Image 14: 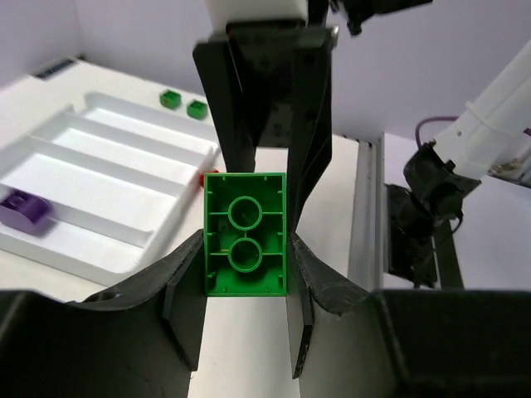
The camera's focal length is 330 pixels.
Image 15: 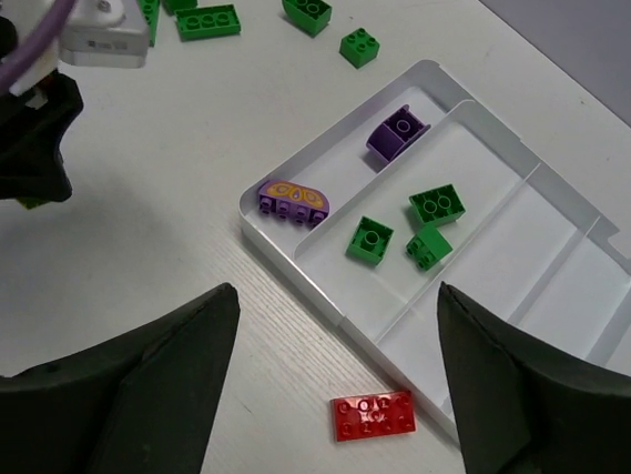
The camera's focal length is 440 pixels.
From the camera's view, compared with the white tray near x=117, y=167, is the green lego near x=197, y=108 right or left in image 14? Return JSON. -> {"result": "right"}
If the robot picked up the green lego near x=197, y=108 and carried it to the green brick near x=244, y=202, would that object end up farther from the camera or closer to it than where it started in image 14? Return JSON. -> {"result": "closer"}
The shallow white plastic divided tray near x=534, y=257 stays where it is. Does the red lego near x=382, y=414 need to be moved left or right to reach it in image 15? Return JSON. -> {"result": "right"}
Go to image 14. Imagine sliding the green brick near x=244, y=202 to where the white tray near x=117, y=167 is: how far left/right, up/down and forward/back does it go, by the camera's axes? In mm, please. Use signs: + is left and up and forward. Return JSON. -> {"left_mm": 209, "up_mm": 52, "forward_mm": 359}
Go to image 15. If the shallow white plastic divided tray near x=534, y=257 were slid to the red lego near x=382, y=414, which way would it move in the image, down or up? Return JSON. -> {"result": "down"}
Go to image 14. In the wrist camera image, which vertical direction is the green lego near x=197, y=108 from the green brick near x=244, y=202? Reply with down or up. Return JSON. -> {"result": "up"}
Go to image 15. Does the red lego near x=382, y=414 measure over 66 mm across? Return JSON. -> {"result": false}
